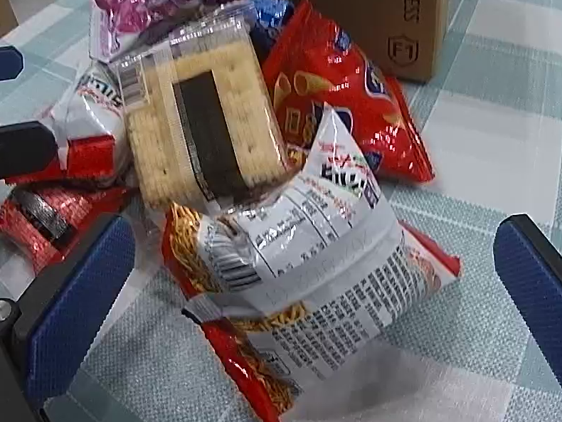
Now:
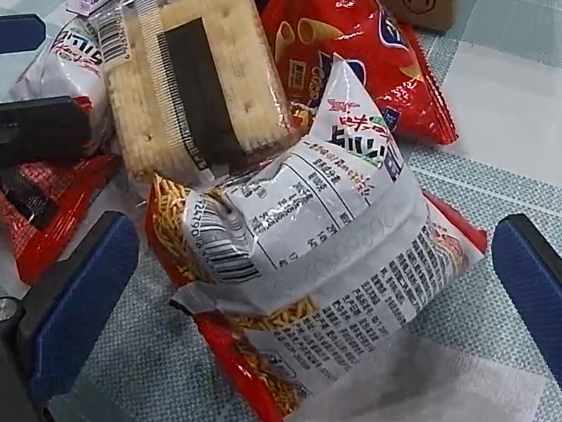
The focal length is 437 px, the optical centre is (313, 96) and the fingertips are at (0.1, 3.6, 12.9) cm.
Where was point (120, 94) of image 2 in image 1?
[139, 134]
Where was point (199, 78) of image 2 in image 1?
[209, 124]
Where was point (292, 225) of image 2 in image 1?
[288, 241]
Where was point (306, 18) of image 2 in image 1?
[302, 72]
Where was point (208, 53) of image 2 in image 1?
[216, 102]
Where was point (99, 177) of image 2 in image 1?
[114, 206]
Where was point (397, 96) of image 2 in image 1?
[380, 140]
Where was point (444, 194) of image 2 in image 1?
[422, 226]
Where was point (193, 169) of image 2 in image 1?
[202, 200]
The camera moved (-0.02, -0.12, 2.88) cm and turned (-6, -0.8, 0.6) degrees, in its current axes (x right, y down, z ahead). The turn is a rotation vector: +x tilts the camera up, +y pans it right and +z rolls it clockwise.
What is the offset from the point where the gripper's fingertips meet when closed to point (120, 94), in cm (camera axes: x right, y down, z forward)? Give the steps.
Match in image 1: (139, 134)
Lens distortion: large, but it mostly cancels out here
Corrected for the turn = (139, 134) rotated by (6, 0.8, -0.6) degrees = (147, 90)
Disparity in x = 147 - 120 = 27 px
Pixels from centre = 147 - 313 = -166 px
Depth = (focal length · move right - pixels from centre · move ahead) / disparity = (437 · (-0.02) - (-166) · 2.88) / 27 = (-8.74 - (-478.08)) / 27 = 469.34 / 27 = 17.4 cm
Right of the camera ≈ -8.2 cm
Down from the camera ≈ -0.1 cm
From the fingertips = (right, down, depth) - fingertips = (-8.2, -0.1, 17.4) - (0.1, 3.6, 12.9) = (-8.3, -3.7, 4.5) cm
Between the fingers? no
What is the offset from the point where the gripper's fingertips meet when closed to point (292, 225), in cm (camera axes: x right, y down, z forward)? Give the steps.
Match in image 1: (288, 241)
Lens distortion: too large to triangulate
Depth ≈ 10.9 cm
Right of the camera = (x - centre x) · depth / focal length = (292 - 313) · 10.9 / 437 = -0.5 cm
Down from the camera = (y - centre y) · depth / focal length = (225 - 96) · 10.9 / 437 = 3.2 cm
From the fingertips = (right, down, depth) - fingertips = (-0.5, 3.2, 10.9) - (0.1, 3.6, 12.9) = (-0.6, -0.4, -2.0) cm
Between the fingers? yes
